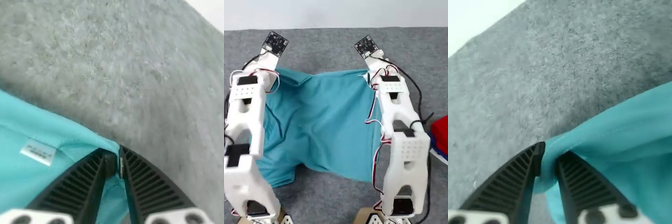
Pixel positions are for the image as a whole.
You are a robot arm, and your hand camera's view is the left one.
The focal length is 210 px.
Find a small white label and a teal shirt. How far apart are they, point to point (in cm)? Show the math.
Small white label: pixel (37, 152), depth ≈ 12.0 cm
Teal shirt: pixel (17, 139), depth ≈ 11.8 cm
Difference in the image plane ≈ 1.2 cm
Depth difference = 12.0 − 11.8 = 0.2 cm
Distance = √(difference in the image plane² + depth difference²) = √(1.2² + 0.2²) = 1.2 cm
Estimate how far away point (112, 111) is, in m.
0.157
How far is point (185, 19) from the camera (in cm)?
21.2
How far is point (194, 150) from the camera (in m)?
0.179
